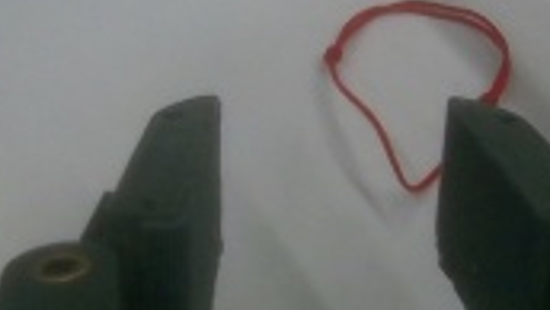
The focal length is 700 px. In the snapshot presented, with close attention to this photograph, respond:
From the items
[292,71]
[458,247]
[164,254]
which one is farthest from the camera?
[292,71]

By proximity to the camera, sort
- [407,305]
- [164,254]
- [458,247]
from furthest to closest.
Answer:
[407,305]
[458,247]
[164,254]

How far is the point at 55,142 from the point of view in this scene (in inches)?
6.37

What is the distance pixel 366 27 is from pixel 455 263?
108 millimetres

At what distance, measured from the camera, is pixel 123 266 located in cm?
7.2

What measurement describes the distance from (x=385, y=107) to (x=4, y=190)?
3.65 inches

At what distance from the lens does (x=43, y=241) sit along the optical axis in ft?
0.49

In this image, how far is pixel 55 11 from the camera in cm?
18.1

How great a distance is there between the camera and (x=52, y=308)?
0.207ft

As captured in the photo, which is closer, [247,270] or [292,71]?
[247,270]

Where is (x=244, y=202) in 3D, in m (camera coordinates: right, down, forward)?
(-0.007, 0.011, 0.159)

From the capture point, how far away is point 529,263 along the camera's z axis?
2.91 inches

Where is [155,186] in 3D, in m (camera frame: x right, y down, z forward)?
(-0.013, 0.003, 0.078)

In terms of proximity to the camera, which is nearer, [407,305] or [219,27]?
[407,305]

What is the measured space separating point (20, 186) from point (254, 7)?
0.08 m

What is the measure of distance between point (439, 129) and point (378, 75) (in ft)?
0.07

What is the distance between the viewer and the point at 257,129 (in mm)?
169

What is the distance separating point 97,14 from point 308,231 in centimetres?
8.1

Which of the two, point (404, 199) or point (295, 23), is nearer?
point (404, 199)

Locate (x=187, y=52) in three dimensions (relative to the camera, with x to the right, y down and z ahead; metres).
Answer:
(-0.023, -0.027, 0.179)

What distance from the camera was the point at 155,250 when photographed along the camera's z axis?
0.233 ft

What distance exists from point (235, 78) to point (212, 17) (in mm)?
21

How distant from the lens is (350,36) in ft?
0.61
